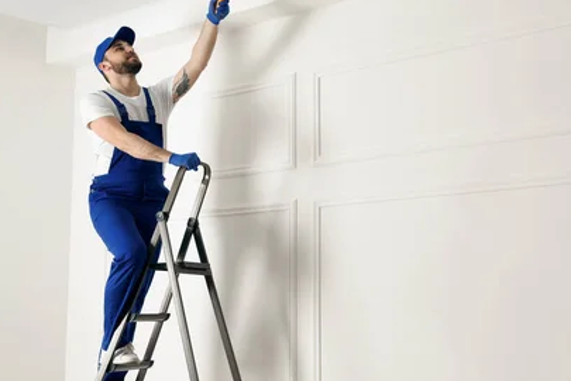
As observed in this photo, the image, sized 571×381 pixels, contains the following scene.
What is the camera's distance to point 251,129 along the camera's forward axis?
152 inches

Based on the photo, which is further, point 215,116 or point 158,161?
point 215,116

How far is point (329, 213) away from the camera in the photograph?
11.5 feet

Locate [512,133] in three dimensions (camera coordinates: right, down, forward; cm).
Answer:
(84, -21, 298)

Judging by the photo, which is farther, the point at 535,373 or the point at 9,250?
the point at 9,250

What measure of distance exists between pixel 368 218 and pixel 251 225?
66cm

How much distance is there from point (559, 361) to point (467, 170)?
2.54 feet

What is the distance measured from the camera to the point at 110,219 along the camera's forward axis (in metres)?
3.36

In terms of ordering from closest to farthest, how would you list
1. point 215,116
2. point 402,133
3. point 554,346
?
1. point 554,346
2. point 402,133
3. point 215,116

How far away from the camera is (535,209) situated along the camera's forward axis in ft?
9.51

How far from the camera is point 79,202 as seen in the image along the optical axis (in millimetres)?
4624

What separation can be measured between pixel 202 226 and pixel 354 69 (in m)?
1.11

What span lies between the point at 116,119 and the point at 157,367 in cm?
134

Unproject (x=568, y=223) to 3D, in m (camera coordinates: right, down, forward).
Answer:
(0.99, 0.12, 2.82)

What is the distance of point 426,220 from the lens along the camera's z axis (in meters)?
3.18

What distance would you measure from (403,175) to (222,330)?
96 cm

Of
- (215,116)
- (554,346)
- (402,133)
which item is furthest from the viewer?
(215,116)

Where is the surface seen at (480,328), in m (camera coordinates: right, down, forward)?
(0.72, 0.51, 2.99)

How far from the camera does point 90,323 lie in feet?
14.6

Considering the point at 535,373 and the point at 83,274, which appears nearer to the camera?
the point at 535,373

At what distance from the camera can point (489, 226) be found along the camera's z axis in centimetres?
300

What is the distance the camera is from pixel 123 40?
11.9 ft

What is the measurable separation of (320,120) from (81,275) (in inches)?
70.2
